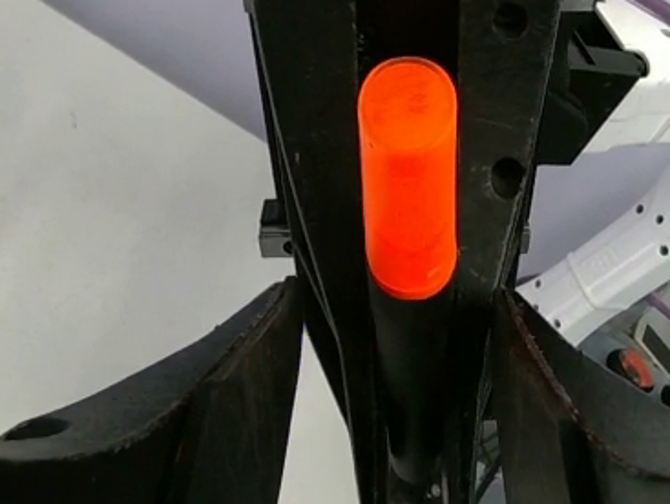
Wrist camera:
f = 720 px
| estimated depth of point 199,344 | 11.1 cm. |
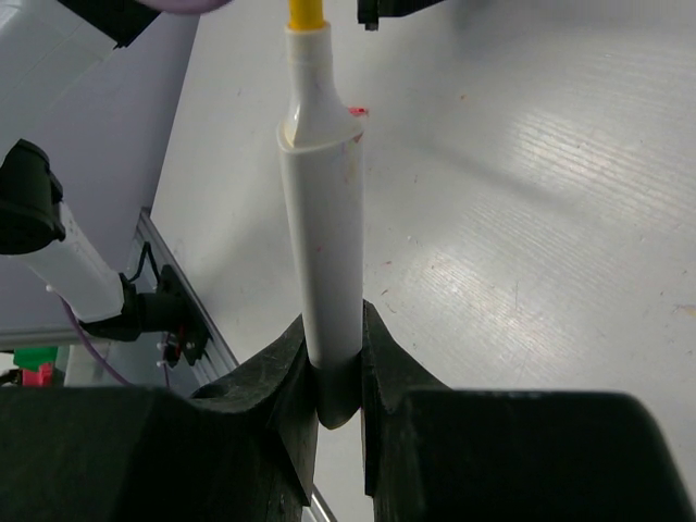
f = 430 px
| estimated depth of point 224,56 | 64.7 cm. |
